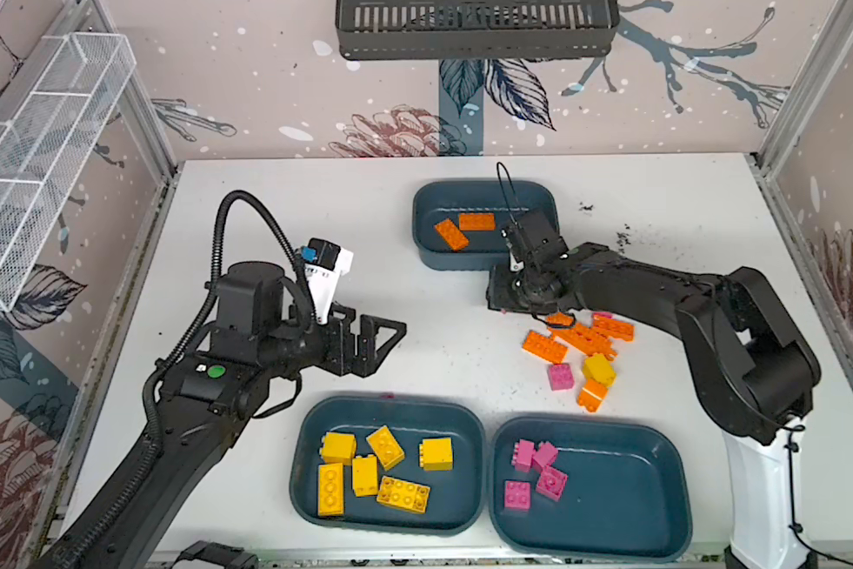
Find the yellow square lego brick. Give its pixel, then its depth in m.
(436, 453), 0.853 m
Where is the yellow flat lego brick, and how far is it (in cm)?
(382, 442), 87.7 cm
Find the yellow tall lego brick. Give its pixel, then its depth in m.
(365, 468), 0.839 m
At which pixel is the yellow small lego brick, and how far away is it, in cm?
(600, 369), 93.8 cm
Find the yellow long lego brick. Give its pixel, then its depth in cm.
(330, 477), 85.2 cm
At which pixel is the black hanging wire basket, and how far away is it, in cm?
(416, 12), 110.3 cm
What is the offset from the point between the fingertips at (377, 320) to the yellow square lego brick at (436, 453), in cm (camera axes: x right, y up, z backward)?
7.4, -18.8, -5.3
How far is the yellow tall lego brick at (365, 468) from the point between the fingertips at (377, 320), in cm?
20.8
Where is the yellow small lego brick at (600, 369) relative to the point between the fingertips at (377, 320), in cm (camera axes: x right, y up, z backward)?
31.8, -9.5, -13.8
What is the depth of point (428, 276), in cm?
108.5
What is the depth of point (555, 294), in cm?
76.1
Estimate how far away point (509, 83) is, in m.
1.173
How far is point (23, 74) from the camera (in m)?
0.864
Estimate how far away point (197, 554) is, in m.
0.656
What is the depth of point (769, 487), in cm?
58.8
